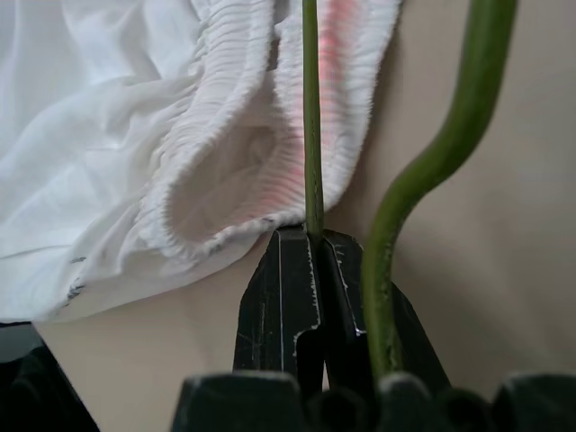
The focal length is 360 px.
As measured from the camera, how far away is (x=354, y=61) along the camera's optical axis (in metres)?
0.100

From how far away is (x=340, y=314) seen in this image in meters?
0.062

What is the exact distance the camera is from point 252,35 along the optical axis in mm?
111

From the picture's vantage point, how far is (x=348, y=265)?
6.7 centimetres

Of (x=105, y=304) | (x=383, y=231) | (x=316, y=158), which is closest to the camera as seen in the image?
(x=383, y=231)

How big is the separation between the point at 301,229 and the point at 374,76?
0.163ft

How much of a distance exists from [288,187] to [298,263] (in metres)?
0.042

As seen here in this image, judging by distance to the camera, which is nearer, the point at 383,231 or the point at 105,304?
the point at 383,231

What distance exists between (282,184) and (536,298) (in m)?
0.074

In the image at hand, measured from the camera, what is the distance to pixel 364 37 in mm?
99

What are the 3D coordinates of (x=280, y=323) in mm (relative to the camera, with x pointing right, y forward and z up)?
(0, 57, -17)

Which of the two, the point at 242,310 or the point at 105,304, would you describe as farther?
the point at 105,304

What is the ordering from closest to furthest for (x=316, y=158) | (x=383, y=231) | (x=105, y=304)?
1. (x=383, y=231)
2. (x=316, y=158)
3. (x=105, y=304)

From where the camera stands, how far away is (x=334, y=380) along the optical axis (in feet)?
0.207

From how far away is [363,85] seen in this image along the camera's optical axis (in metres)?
0.099

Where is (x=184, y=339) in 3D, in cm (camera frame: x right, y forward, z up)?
(-4.1, 14.5, -5.1)

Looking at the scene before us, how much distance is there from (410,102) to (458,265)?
0.046 meters

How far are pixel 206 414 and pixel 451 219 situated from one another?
0.079 m

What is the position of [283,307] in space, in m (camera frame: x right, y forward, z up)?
(0.000, 0.060, -0.015)

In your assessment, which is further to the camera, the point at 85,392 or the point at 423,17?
the point at 85,392

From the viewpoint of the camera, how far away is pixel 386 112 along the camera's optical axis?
0.100 meters

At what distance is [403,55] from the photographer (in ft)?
0.319
